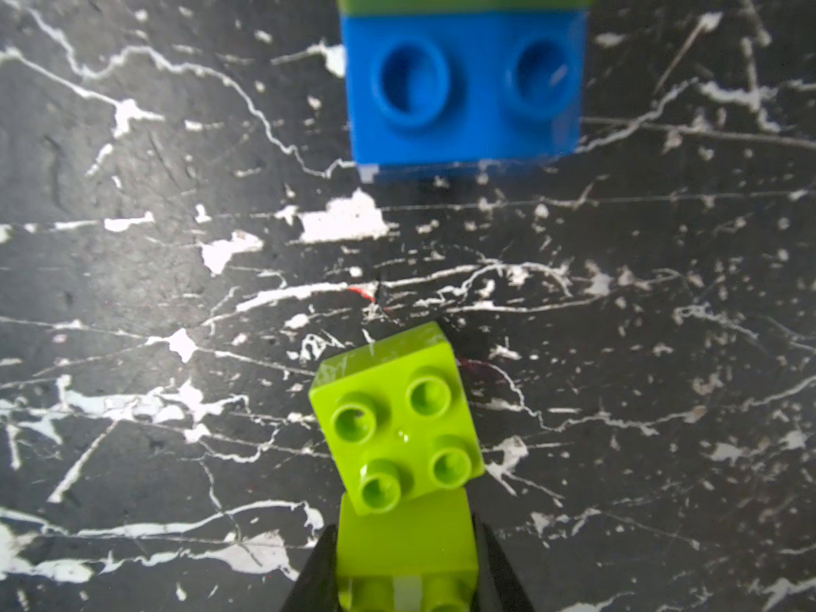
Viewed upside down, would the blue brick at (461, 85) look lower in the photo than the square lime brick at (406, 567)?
yes
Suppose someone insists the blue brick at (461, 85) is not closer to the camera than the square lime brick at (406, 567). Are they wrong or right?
wrong
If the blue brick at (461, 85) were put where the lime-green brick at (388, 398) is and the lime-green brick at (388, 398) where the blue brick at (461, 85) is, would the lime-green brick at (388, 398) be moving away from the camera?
no
